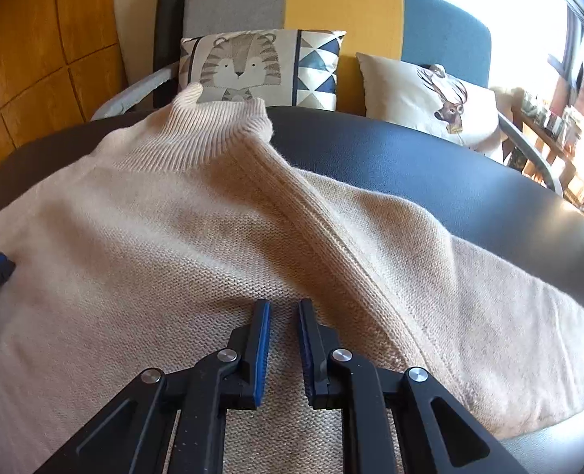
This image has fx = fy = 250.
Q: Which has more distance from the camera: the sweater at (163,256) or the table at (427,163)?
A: The table.
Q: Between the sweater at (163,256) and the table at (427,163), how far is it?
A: 0.278 m.
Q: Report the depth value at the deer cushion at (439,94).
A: 0.525 m.
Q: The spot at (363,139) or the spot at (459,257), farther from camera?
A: The spot at (363,139).
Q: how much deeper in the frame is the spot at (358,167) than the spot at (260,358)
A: 0.150 m.
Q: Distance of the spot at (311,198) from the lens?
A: 0.153 m.
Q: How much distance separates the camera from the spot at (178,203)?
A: 0.169 m.
